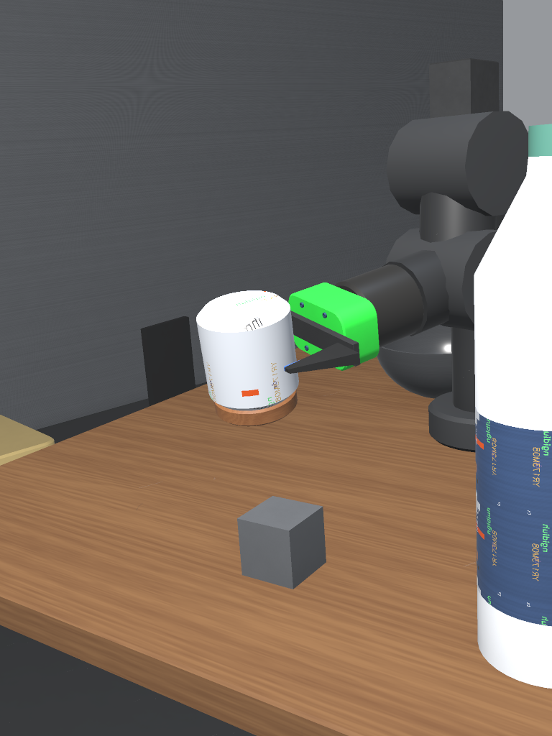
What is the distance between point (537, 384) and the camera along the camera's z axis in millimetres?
434

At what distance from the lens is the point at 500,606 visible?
18.97 inches

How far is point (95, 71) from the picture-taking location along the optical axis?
3708 millimetres

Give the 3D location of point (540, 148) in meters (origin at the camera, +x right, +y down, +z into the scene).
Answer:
(0.138, -0.114, 0.432)

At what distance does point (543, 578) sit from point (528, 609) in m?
0.022

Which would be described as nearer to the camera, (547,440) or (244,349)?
(547,440)

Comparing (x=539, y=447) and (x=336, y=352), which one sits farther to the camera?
(x=336, y=352)

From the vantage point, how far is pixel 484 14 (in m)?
5.461

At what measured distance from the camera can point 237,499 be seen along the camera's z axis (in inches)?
30.30

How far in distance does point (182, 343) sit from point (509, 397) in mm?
3174

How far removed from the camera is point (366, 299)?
710mm

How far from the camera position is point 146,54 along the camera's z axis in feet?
12.678

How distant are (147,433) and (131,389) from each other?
3.146 m

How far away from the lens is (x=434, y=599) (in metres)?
0.577

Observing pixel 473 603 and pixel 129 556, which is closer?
pixel 473 603

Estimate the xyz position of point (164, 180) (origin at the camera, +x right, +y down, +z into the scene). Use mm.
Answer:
(-538, -908, 4028)

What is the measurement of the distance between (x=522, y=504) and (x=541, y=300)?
114 millimetres

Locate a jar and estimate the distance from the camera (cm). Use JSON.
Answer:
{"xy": [249, 356], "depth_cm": 65.6}
